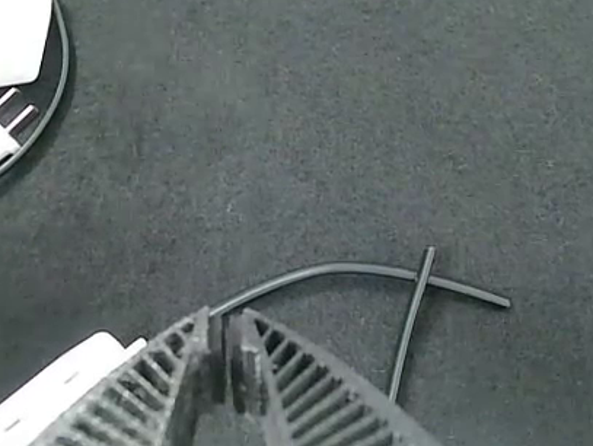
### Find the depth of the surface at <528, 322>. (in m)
Estimated at 0.221 m.

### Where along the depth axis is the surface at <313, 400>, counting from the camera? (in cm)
Close to 10.4 cm.

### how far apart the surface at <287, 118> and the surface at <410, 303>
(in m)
They're about 0.086 m apart.

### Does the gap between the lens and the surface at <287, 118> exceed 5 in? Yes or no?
Yes

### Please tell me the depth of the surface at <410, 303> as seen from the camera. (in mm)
Somewhere near 225 mm.

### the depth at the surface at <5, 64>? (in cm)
The camera is 26.6 cm from the surface at <5, 64>.

